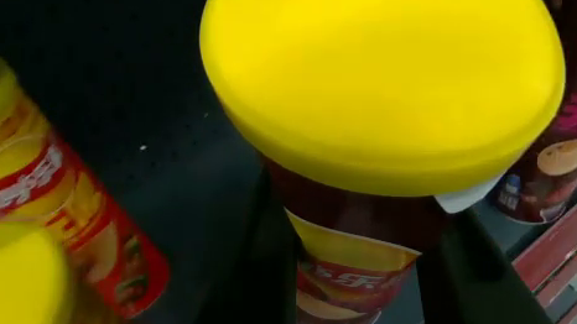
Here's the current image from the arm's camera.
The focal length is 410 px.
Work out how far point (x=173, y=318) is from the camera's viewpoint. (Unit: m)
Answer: around 0.335 m
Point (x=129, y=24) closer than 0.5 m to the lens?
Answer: yes
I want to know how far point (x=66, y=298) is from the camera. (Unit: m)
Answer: around 0.107 m
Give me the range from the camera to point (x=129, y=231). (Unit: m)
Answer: around 0.302 m
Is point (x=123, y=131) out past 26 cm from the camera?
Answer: yes
